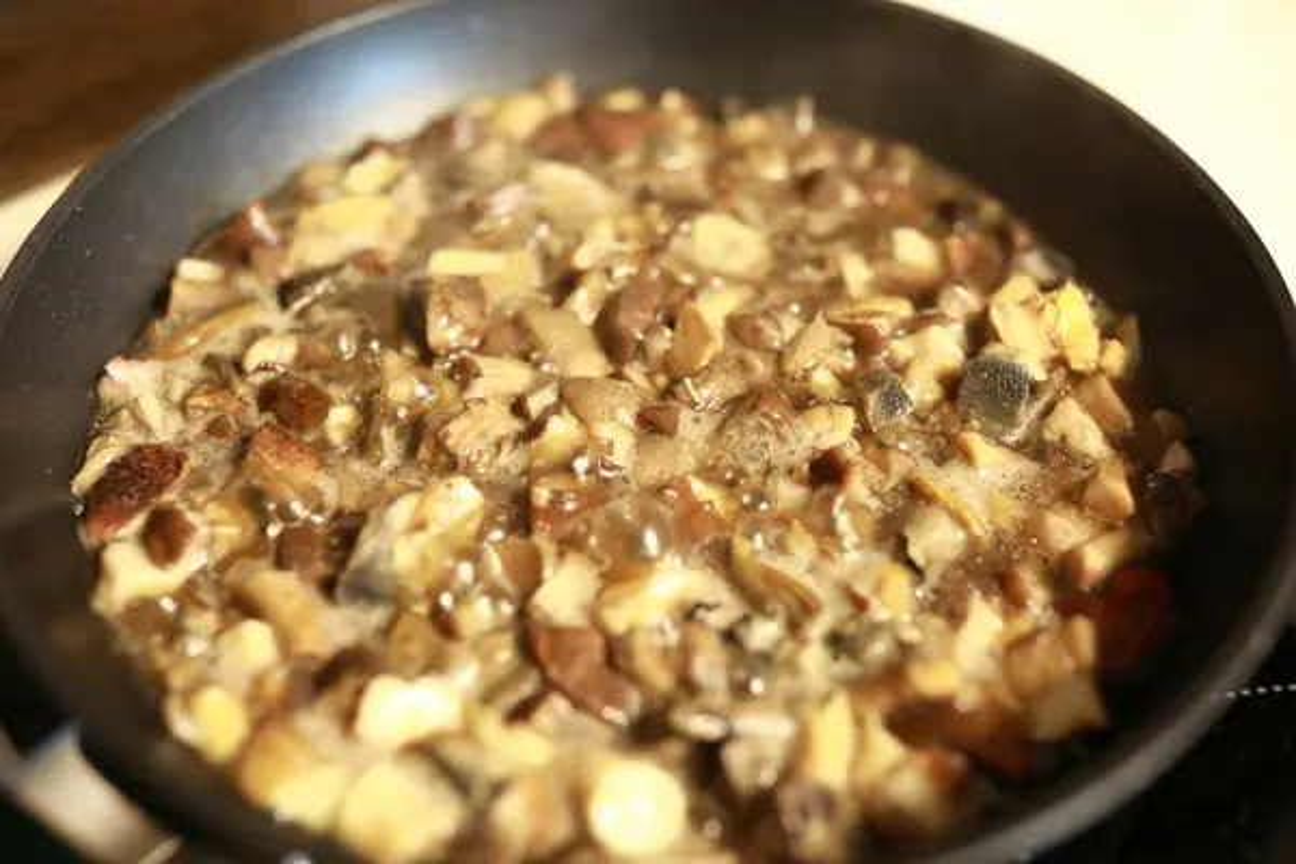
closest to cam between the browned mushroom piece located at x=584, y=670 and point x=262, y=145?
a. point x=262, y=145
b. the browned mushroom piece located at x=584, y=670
b
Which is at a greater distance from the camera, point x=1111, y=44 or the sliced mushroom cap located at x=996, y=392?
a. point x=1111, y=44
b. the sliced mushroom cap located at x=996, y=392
a
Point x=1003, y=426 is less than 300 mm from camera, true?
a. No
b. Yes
a
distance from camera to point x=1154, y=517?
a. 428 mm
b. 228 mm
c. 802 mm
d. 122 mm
a
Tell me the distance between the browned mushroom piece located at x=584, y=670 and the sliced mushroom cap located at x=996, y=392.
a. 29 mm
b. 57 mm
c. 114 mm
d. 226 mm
c
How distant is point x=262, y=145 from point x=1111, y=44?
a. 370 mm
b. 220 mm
b
